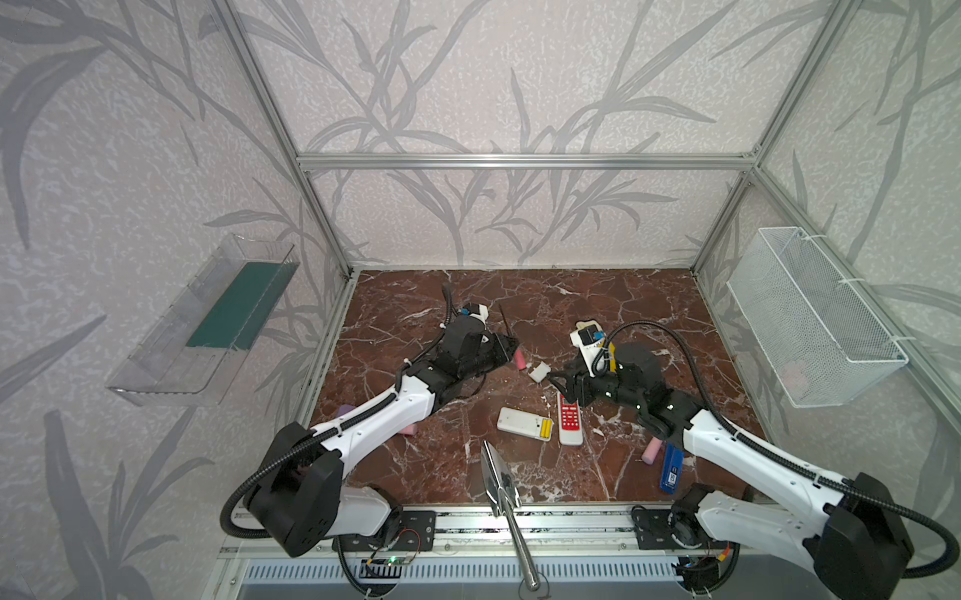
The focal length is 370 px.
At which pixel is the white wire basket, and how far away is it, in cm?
(822, 340), 64.8 cm
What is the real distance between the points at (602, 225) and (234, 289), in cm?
97.9
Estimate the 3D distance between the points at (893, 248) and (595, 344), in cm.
55.1
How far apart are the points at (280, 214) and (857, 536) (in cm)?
119.9
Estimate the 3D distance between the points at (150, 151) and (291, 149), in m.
0.365
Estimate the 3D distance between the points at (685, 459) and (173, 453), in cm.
102.2
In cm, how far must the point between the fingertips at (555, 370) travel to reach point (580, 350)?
10.7
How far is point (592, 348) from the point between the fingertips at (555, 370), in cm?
12.1
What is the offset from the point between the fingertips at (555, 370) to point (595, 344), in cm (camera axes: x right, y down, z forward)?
6.3, -6.8, -9.5
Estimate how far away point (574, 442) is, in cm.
86.8
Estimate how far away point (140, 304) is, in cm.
58.0
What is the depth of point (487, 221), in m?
1.157
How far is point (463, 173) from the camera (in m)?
1.030
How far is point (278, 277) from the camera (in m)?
0.723
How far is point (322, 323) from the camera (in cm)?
115.2
